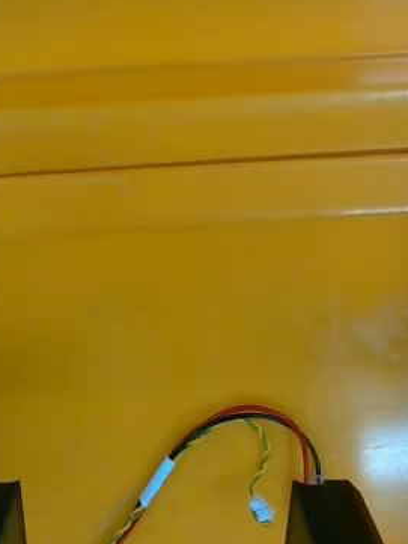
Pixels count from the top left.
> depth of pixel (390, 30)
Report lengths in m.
0.195 m.
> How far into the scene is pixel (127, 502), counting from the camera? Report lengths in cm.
25.4 cm.
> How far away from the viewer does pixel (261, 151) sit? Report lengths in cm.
14.2 cm.
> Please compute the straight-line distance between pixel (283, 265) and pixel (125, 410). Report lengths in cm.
8.4 cm.
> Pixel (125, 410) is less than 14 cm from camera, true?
No.
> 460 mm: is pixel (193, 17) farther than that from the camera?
No.
